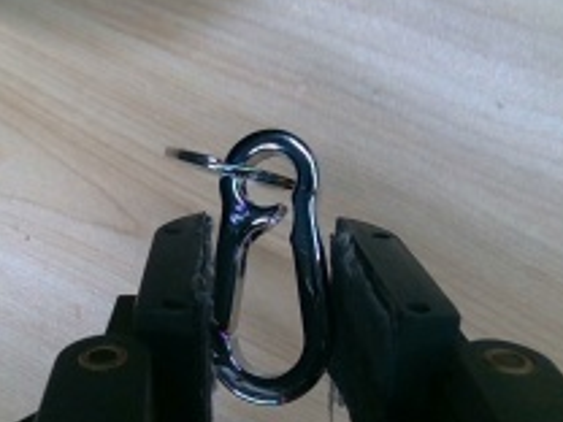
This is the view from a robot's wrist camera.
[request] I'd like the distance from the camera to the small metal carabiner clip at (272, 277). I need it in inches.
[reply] ~6.4 inches
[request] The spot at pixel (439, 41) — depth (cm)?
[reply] ~16.6 centimeters
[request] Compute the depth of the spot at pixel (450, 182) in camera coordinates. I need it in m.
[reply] ~0.165 meters
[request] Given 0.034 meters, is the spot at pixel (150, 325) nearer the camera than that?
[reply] no
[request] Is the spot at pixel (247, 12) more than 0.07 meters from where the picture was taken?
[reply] yes
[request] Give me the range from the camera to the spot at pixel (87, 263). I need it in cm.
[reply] ~16.3 centimeters
